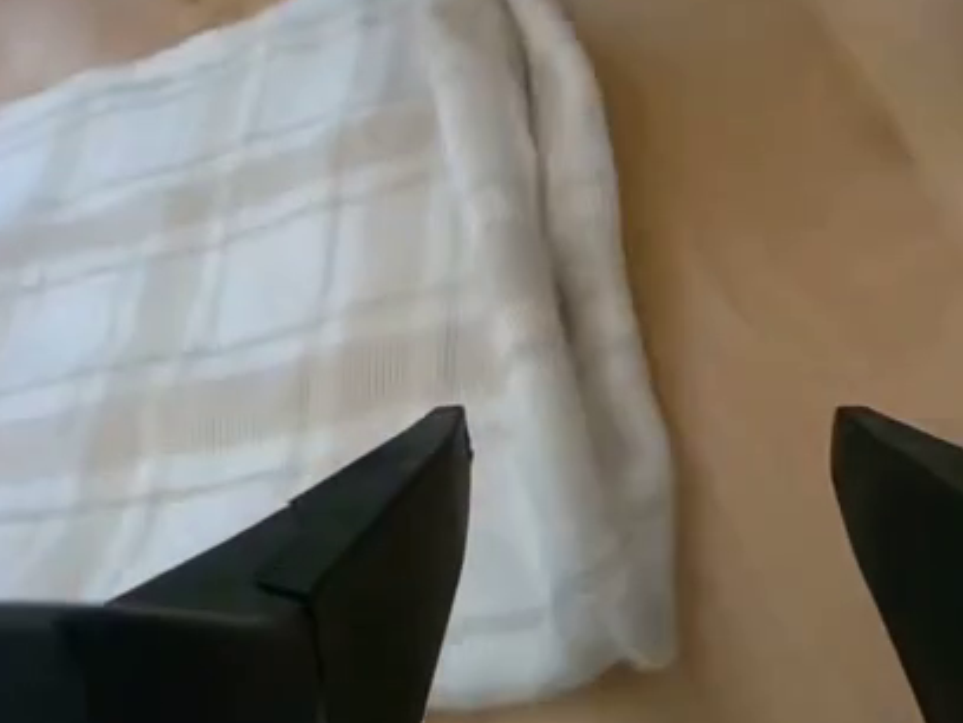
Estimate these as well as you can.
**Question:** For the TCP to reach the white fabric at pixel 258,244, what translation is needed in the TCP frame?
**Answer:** Left 106 mm, up 0 mm and forward 123 mm

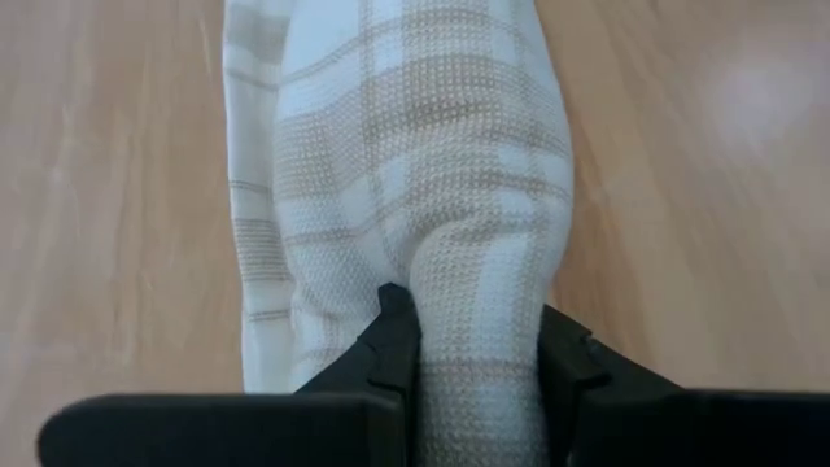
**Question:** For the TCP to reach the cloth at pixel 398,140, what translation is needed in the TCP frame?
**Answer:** Left 15 mm, up 43 mm and forward 1 mm

